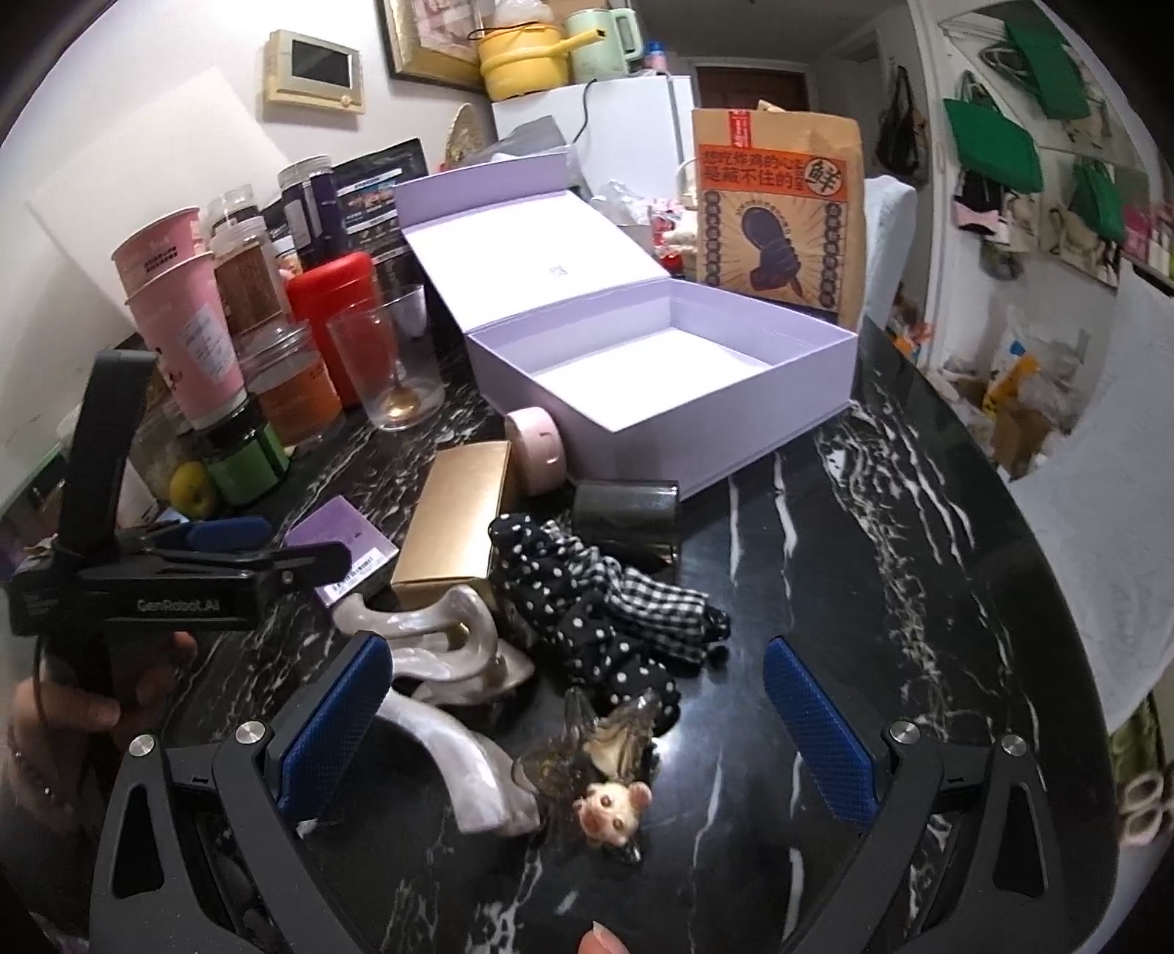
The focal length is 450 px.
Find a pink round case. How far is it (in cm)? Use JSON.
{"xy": [536, 448], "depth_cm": 23.3}
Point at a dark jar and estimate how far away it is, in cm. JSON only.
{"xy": [624, 514], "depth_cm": 18.3}
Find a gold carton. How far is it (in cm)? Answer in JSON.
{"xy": [456, 522], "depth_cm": 19.8}
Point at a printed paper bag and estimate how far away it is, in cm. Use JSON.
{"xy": [778, 213], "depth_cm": 30.6}
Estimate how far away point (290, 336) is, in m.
0.312
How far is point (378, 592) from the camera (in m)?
0.219
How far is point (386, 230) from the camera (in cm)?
42.2
